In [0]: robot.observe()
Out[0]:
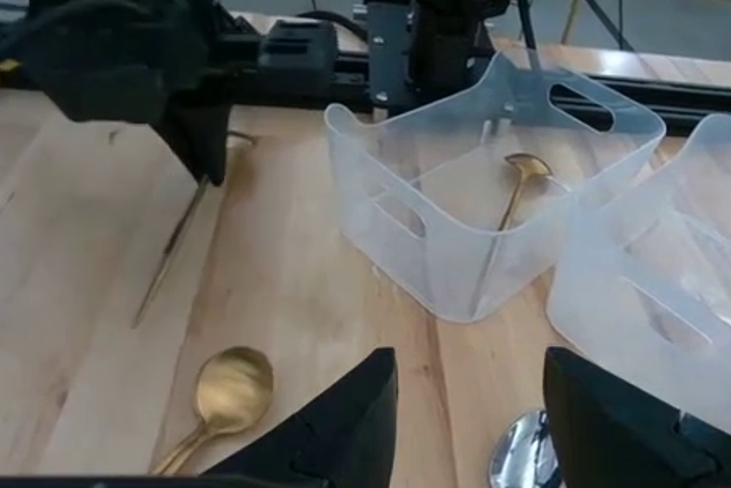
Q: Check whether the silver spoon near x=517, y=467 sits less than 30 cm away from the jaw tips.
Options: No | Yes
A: Yes
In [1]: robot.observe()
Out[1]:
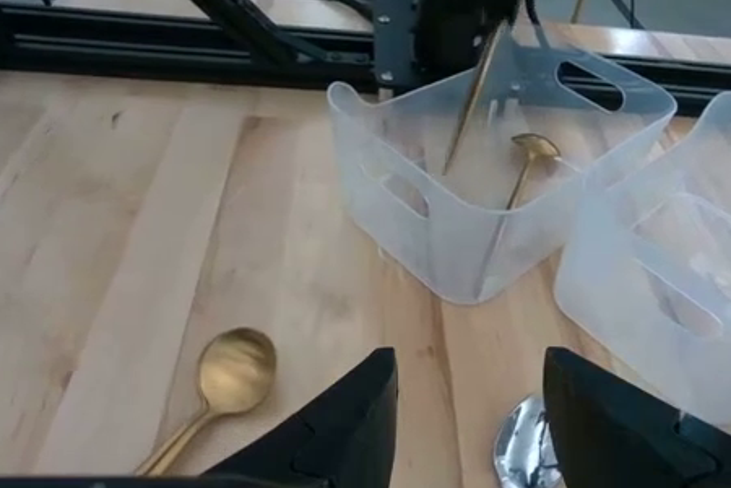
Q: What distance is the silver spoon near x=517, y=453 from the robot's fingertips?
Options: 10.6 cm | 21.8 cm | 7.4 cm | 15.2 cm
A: 15.2 cm
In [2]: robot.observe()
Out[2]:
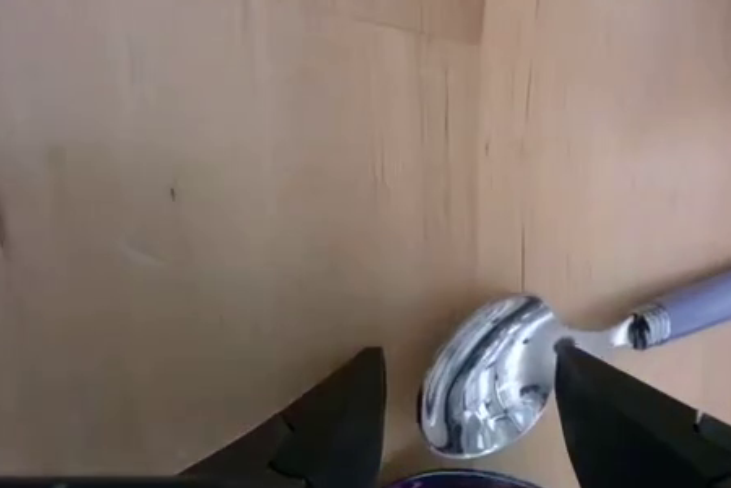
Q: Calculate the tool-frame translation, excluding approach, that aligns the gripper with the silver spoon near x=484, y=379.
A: 0.2 cm to the right and 0.5 cm down.
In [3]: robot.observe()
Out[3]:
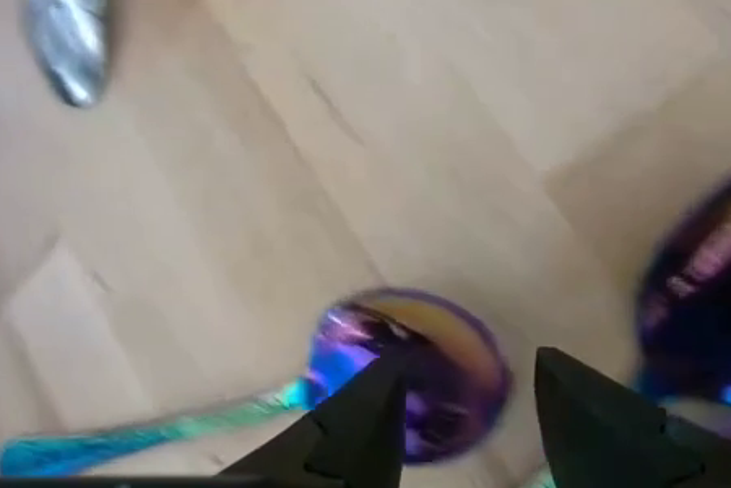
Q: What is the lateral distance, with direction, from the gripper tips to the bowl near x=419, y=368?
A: 1.2 cm to the left.
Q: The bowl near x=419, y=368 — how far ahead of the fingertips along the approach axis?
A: 0.6 cm.
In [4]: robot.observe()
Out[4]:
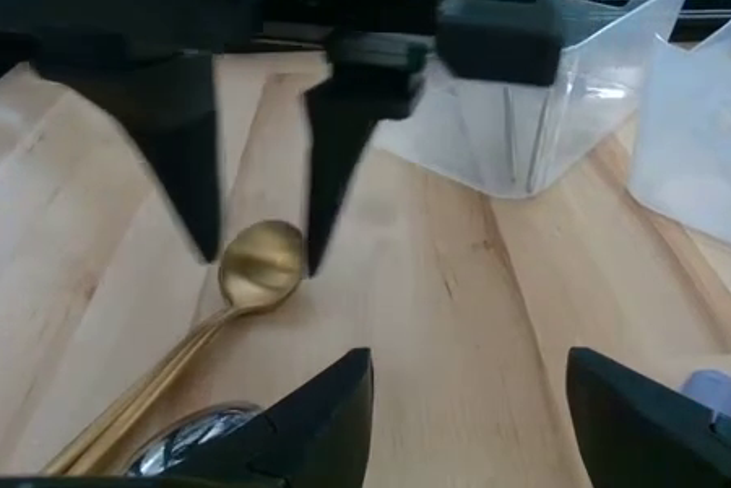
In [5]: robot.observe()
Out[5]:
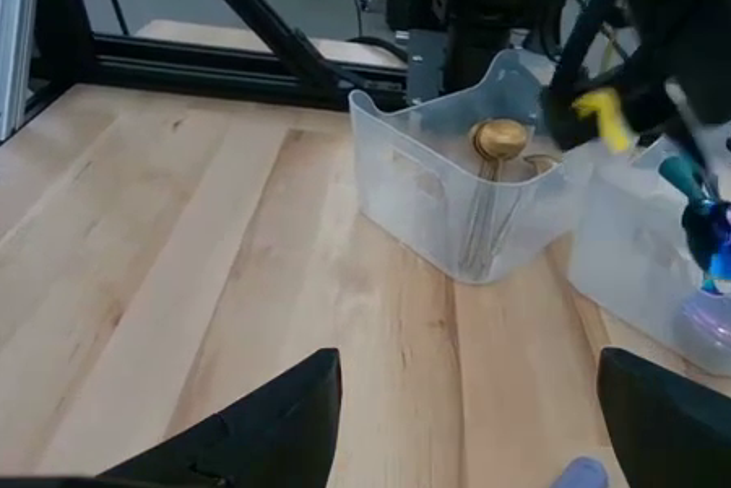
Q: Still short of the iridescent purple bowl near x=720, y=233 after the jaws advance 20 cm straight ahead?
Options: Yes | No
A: No
